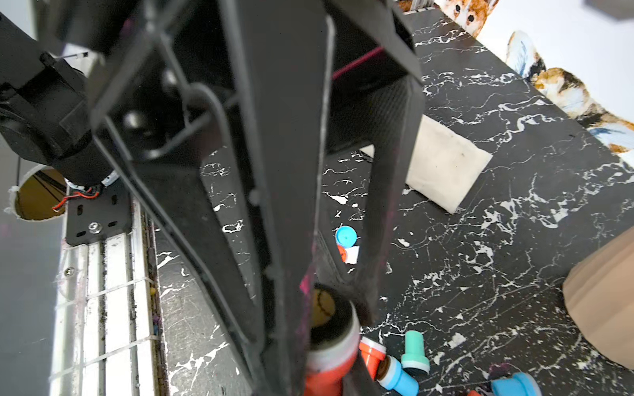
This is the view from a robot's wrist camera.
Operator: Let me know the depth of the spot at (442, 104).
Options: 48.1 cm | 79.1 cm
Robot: 48.1 cm
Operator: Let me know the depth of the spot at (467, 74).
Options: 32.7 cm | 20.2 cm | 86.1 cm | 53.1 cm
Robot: 53.1 cm
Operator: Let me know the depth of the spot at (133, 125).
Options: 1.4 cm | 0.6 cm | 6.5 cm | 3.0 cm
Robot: 6.5 cm
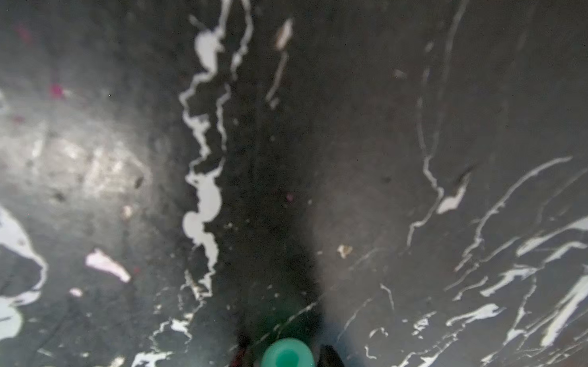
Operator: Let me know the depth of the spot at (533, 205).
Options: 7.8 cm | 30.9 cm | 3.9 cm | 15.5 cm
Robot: 7.8 cm
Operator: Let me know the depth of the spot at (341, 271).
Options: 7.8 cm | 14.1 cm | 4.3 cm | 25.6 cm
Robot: 7.8 cm
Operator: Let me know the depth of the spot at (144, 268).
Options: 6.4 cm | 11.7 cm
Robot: 6.4 cm
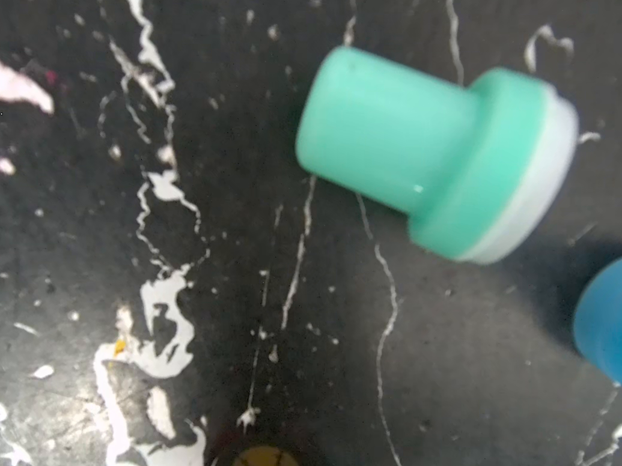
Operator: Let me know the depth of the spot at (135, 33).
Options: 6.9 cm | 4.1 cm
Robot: 6.9 cm
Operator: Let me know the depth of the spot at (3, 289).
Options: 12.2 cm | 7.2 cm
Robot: 7.2 cm
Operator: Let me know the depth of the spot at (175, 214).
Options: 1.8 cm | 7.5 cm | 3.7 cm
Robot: 7.5 cm
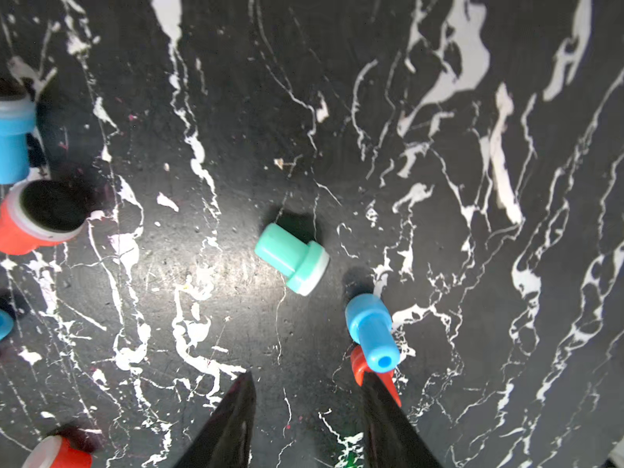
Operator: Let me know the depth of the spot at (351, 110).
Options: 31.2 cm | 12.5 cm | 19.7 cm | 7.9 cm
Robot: 12.5 cm
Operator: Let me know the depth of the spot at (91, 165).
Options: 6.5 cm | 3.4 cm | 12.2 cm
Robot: 12.2 cm
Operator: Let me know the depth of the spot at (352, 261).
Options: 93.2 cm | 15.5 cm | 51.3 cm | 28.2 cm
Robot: 15.5 cm
